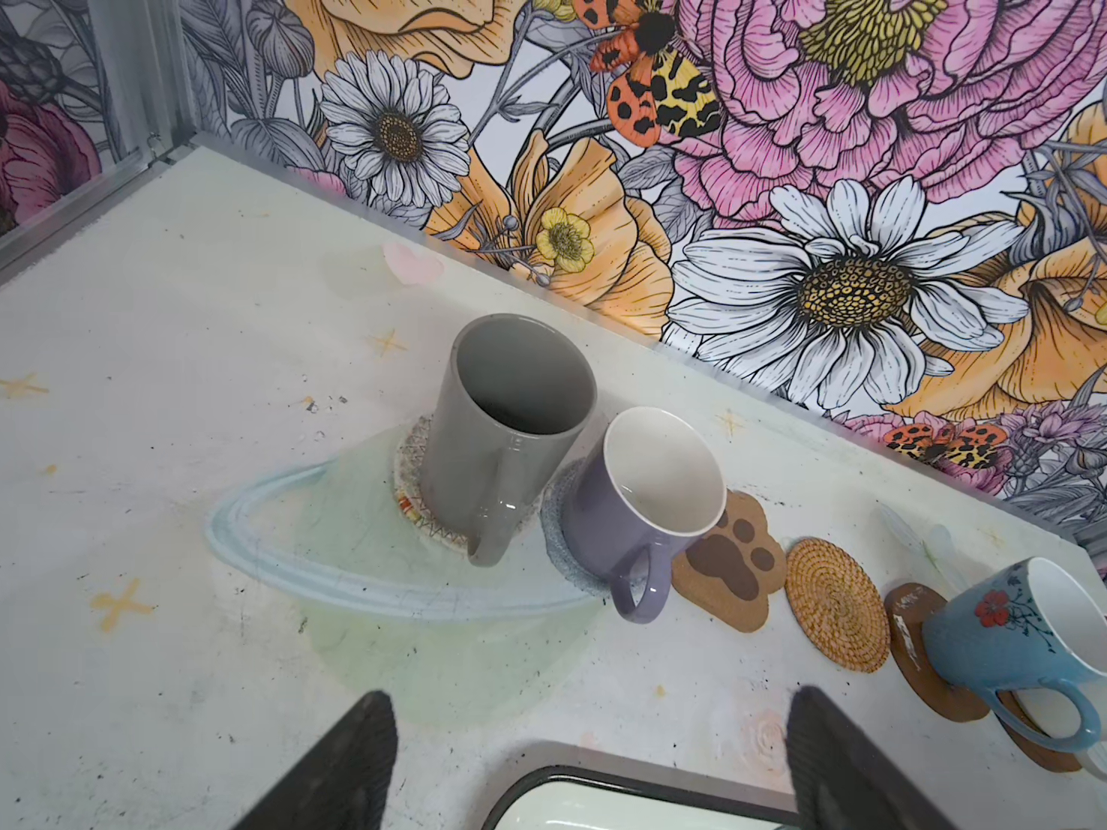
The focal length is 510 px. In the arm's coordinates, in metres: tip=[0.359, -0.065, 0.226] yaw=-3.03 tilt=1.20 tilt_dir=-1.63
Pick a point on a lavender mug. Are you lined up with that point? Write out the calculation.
Lavender mug: at (646, 529)
Spot straight below the gripper: (411, 827)
Gap right in the image ~ 0.088 m
Gap up in the image ~ 0.125 m
Image right, in the arm's axes = (cos(yaw), sin(yaw)) = (cos(-3.03), sin(-3.03)) = (-0.994, -0.111)
Image up, in the arm's axes = (-sin(yaw), cos(yaw)) = (0.111, -0.994)
Move = gap right * image right + gap up * image up = 0.088 * (-0.994, -0.111) + 0.125 * (0.111, -0.994) = (-0.074, -0.134) m
Target = tip + move = (0.359, -0.065) + (-0.074, -0.134) = (0.285, -0.199) m
Length of the move = sqrt((-0.074)**2 + (-0.134)**2) = 0.153 m
Lined up (within 0.02 m)? 0.153 >= 0.02, so no
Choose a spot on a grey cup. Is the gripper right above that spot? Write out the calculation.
Grey cup: at (520, 391)
Spot straight below the gripper: (411, 827)
Gap right in the image ~ 0.010 m
Gap up in the image ~ 0.204 m
Image right, in the arm's axes = (cos(yaw), sin(yaw)) = (cos(-3.03), sin(-3.03)) = (-0.994, -0.111)
Image up, in the arm's axes = (-sin(yaw), cos(yaw)) = (0.111, -0.994)
Move = gap right * image right + gap up * image up = 0.010 * (-0.994, -0.111) + 0.204 * (0.111, -0.994) = (0.013, -0.204) m
Target = tip + move = (0.359, -0.065) + (0.013, -0.204) = (0.372, -0.269) m
Length of the move = sqrt(0.013**2 + (-0.204)**2) = 0.204 m
Lined up (within 0.02 m)? 0.204 >= 0.02, so no
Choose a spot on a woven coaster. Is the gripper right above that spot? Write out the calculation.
Woven coaster: at (835, 601)
Spot straight below the gripper: (411, 827)
Gap right in the image ~ 0.320 m
Gap up in the image ~ 0.153 m
Image right, in the arm's axes = (cos(yaw), sin(yaw)) = (cos(-3.03), sin(-3.03)) = (-0.994, -0.111)
Image up, in the arm's axes = (-sin(yaw), cos(yaw)) = (0.111, -0.994)
Move = gap right * image right + gap up * image up = 0.320 * (-0.994, -0.111) + 0.153 * (0.111, -0.994) = (-0.301, -0.188) m
Target = tip + move = (0.359, -0.065) + (-0.301, -0.188) = (0.058, -0.253) m
Length of the move = sqrt((-0.301)**2 + (-0.188)**2) = 0.355 m
Lined up (within 0.02 m)? 0.355 >= 0.02, so no
